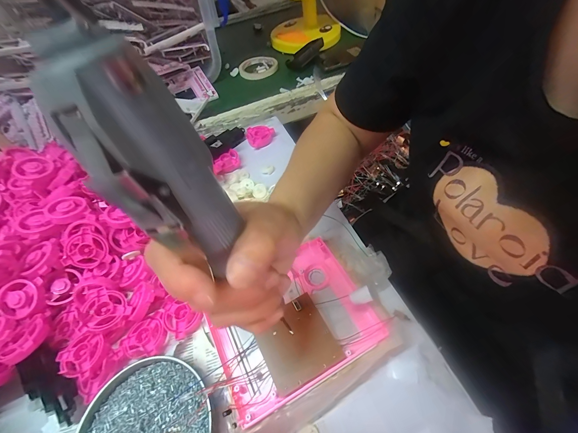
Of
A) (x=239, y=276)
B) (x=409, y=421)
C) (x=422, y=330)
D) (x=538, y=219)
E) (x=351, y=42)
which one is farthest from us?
(x=351, y=42)

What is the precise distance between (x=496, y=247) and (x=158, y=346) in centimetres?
35.3

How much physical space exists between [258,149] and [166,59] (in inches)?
14.24

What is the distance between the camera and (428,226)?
1.314ft

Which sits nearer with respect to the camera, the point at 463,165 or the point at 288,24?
the point at 463,165

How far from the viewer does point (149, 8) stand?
24.07 inches

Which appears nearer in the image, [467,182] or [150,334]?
[467,182]

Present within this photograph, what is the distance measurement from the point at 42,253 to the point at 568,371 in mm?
634

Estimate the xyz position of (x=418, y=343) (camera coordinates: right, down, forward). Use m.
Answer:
(0.142, 0.140, 0.288)

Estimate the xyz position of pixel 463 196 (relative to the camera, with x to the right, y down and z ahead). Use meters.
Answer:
(0.152, -0.018, 0.229)

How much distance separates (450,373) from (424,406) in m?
0.043

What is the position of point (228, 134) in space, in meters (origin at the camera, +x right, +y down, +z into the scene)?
(-0.116, -0.159, 0.510)

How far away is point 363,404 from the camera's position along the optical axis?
270 mm

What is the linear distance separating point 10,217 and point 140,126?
1.503ft

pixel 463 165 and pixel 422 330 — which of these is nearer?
pixel 463 165

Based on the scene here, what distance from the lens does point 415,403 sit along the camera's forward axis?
0.264 metres

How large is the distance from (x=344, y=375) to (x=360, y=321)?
0.180 feet

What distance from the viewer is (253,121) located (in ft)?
1.796

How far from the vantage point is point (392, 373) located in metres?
0.279

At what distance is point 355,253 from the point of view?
0.329 meters

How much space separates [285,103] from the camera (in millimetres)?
569

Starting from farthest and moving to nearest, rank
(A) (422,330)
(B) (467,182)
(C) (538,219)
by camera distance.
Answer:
1. (A) (422,330)
2. (B) (467,182)
3. (C) (538,219)

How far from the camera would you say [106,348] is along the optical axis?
1.016ft
